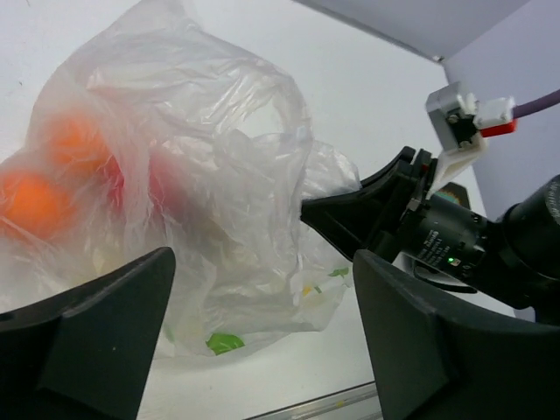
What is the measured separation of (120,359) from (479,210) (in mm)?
883

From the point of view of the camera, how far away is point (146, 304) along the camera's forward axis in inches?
4.77

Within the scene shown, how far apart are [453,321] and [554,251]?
19.4 centimetres

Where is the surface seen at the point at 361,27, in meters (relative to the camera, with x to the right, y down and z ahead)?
(0.199, -0.436, 0.787)

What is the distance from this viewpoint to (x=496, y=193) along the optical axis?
833mm

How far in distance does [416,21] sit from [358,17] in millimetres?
149

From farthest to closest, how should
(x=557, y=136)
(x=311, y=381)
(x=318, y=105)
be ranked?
1. (x=557, y=136)
2. (x=318, y=105)
3. (x=311, y=381)

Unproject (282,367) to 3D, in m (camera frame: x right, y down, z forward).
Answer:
(0.008, 0.195, 0.436)

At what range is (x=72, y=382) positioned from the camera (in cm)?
7.7

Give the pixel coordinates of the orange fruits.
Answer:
[33, 197]

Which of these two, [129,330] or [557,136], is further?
[557,136]

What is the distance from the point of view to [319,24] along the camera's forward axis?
70.6cm

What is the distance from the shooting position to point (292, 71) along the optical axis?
619 mm

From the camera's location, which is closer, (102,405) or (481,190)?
(102,405)

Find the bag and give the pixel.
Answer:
[210, 175]

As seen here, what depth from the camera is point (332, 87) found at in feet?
2.171

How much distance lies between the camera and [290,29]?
25.69 inches

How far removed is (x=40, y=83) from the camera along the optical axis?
0.395 meters

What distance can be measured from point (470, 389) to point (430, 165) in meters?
0.225
